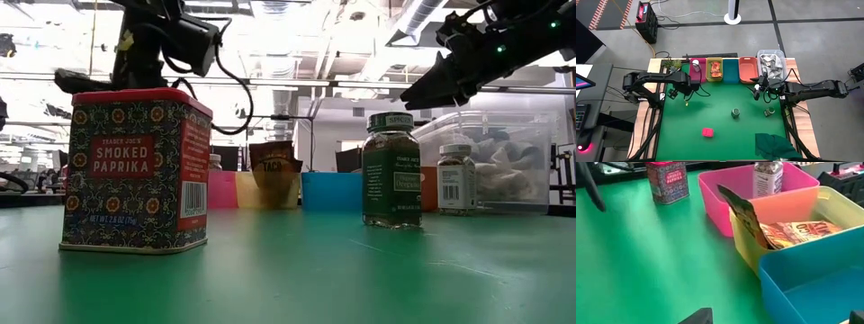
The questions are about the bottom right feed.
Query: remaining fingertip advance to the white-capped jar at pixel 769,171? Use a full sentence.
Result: The approach-axis offset between the TCP and the white-capped jar at pixel 769,171 is 15.7 in.
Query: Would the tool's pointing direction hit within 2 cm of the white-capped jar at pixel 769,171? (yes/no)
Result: No.
